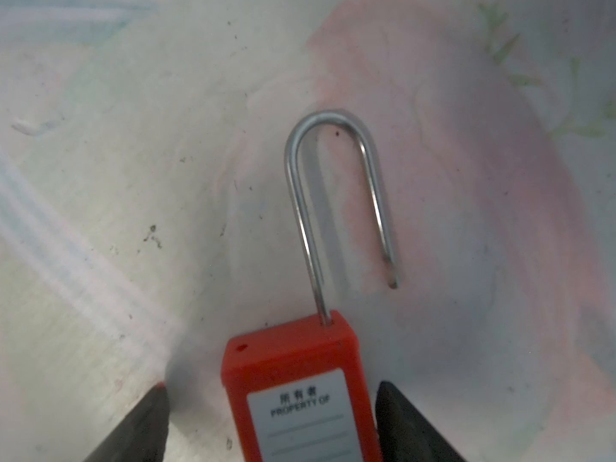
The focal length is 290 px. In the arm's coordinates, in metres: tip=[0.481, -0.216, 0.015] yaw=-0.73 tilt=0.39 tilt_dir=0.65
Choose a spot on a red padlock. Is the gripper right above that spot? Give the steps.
Red padlock: at (293, 381)
Going straight down, the gripper lands at: (267, 397)
Gap right in the picture ~ 0.006 m
Gap up in the picture ~ 0.014 m
Picture right, in the arm's axes = (cos(yaw), sin(yaw)) = (cos(-0.73), sin(-0.73)) = (0.745, -0.667)
Picture up, in the arm's axes = (-sin(yaw), cos(yaw)) = (0.667, 0.745)
Move = gap right * picture right + gap up * picture up = 0.006 * (0.745, -0.667) + 0.014 * (0.667, 0.745) = (0.014, 0.006) m
Goal = tip + move = (0.481, -0.216) + (0.014, 0.006) = (0.495, -0.210) m
Length of the move = sqrt(0.014**2 + 0.006**2) = 0.015 m
Lined up (within 0.02 m)? 0.015 < 0.02, so yes
